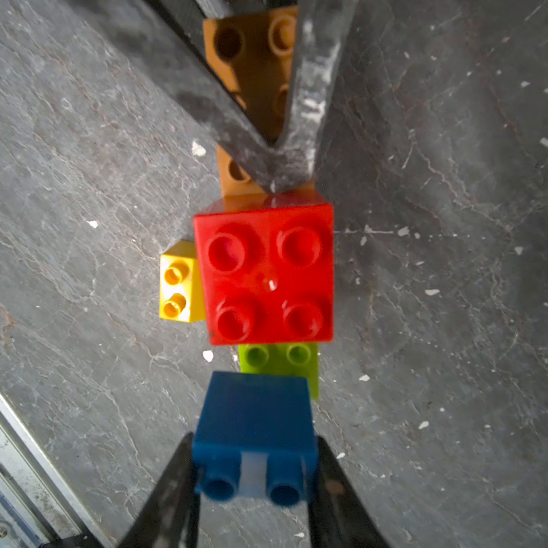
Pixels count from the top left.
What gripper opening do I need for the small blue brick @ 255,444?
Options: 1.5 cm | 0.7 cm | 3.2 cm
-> 3.2 cm
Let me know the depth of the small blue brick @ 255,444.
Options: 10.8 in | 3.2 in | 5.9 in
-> 3.2 in
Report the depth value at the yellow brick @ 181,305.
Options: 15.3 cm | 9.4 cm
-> 15.3 cm
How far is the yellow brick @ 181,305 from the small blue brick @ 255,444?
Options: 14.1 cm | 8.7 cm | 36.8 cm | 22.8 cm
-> 8.7 cm
